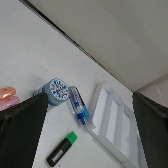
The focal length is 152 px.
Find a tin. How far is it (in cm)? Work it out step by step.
Location: (56, 92)
Edges: (45, 83), (61, 103)
Apparent span = √((61 - 45)² + (103 - 83)²) = 26 px
Physical span ≈ 6.2 cm
Distance from the camera = focal length × physical span / apparent span = 152 × 6.2 / 26 = 36.2 cm
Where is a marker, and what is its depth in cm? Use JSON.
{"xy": [61, 149], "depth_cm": 36.8}
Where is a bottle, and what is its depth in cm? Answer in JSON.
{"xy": [78, 105], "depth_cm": 47.4}
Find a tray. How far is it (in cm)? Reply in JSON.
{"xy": [116, 127], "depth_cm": 62.5}
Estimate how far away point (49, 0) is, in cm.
57.8
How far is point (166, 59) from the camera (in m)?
0.861
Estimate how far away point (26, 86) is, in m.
0.392
